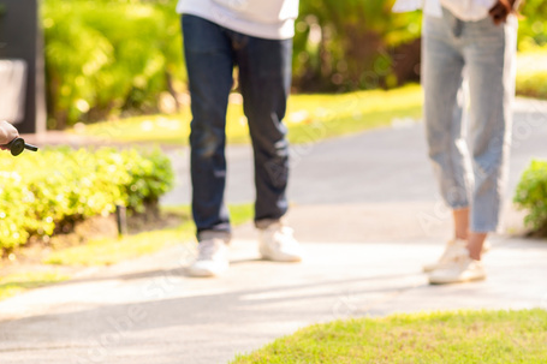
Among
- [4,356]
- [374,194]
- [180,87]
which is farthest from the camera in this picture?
[180,87]

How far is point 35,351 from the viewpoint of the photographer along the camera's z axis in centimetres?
928

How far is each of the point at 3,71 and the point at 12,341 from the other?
27.1 feet

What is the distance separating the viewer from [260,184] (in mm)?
12130

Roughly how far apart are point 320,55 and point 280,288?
64.1 ft

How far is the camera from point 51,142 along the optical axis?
1708cm

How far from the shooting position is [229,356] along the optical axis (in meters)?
9.09

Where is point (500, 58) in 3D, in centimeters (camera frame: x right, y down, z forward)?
(100, -55, 1104)

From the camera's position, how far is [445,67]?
445 inches

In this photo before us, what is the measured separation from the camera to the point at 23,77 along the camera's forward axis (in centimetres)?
1830

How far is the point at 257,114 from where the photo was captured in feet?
39.1

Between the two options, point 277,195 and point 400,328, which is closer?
point 400,328

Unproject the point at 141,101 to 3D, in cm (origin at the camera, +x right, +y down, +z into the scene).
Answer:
(-132, -80, 2487)

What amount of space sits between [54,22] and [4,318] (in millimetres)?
11969

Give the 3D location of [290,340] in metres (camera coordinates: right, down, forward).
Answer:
(0.06, 0.59, 9.23)

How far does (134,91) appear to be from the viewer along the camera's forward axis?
2480 cm

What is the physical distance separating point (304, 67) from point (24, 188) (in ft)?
61.9

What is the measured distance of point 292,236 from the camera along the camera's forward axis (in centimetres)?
1286

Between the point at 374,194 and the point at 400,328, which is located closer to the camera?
the point at 400,328

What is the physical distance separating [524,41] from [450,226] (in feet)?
74.3

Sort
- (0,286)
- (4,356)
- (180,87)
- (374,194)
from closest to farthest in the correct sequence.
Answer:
(4,356), (0,286), (374,194), (180,87)

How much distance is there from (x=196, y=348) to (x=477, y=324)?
1.11 meters

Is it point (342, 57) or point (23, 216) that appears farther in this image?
point (342, 57)
